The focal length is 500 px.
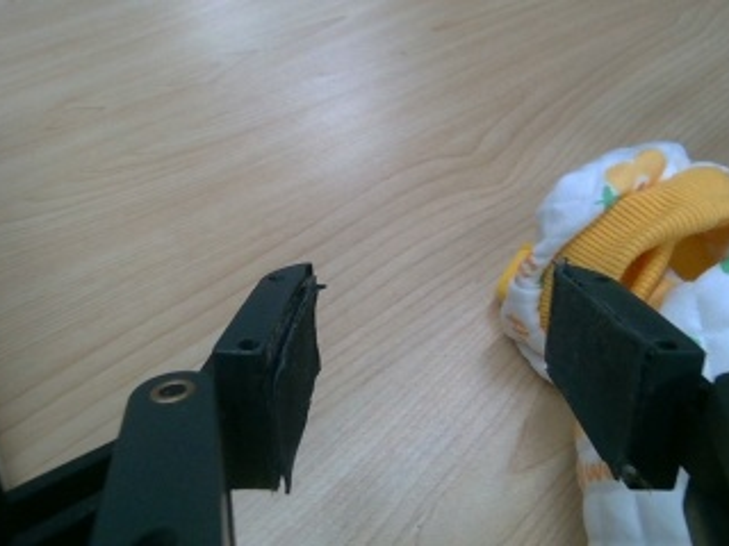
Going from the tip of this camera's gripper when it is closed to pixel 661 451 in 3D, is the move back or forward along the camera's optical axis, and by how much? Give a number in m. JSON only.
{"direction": "back", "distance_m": 0.042}

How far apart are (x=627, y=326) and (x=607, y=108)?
0.250 metres

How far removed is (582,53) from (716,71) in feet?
0.268

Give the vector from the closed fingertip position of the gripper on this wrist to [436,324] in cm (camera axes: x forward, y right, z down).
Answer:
(8.3, 1.5, 1.3)

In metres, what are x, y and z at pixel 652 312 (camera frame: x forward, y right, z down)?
(0.077, 0.046, 0.006)

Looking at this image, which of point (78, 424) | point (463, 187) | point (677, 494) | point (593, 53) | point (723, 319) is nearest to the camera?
point (677, 494)

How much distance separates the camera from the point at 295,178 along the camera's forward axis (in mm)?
248

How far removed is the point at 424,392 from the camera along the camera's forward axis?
0.180 meters

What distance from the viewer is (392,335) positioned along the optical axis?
0.194 m

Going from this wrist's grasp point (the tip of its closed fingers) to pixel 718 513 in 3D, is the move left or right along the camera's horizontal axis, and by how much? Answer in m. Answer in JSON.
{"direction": "right", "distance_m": 0.031}

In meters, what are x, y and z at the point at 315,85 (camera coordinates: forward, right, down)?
(0.296, -0.029, -0.112)

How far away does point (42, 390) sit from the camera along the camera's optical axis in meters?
0.185

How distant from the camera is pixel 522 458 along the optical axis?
0.538ft

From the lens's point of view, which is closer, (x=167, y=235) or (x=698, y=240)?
(x=698, y=240)

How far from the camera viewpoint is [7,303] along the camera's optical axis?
0.208 meters

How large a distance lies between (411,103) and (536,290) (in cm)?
16.4

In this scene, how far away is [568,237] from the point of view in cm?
14.9

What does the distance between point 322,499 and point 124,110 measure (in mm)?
242

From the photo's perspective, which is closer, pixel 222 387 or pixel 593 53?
pixel 222 387

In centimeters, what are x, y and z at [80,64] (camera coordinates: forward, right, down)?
(31.4, -17.8, -13.1)

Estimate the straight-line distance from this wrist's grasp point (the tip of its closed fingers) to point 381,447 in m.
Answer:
0.076

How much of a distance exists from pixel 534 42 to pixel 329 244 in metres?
0.214

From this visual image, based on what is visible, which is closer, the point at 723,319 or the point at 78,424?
the point at 723,319

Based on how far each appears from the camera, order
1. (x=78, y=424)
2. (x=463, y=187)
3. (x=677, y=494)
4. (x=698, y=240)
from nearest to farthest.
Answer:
(x=677, y=494) → (x=698, y=240) → (x=78, y=424) → (x=463, y=187)

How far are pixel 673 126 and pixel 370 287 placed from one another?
0.199 metres

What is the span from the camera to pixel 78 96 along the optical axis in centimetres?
29.5

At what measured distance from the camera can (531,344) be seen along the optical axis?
0.170 metres
